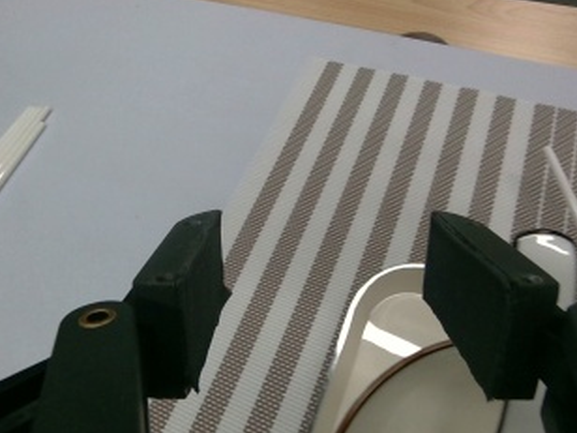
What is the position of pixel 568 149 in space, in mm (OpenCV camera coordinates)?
(160, -39, 230)

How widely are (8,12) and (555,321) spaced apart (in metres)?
0.462

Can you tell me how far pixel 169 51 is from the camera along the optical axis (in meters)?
0.311

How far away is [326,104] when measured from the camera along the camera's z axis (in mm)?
266

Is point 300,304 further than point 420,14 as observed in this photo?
No

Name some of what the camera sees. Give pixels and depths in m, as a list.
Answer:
- white dish (401, 364): 0.121 m

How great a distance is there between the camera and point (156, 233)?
23.4 centimetres

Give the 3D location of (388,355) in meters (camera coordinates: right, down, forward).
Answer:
(0.046, 0.063, 0.185)

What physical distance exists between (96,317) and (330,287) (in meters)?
0.150

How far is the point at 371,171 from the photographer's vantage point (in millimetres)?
237

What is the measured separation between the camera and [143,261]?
0.741 ft

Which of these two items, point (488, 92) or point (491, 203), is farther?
point (488, 92)

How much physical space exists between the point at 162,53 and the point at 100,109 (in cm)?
6.5

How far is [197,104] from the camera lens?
280mm

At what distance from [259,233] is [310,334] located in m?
0.062

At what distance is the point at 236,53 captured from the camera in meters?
0.301

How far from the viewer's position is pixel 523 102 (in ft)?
0.819

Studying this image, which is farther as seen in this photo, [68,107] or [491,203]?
[68,107]
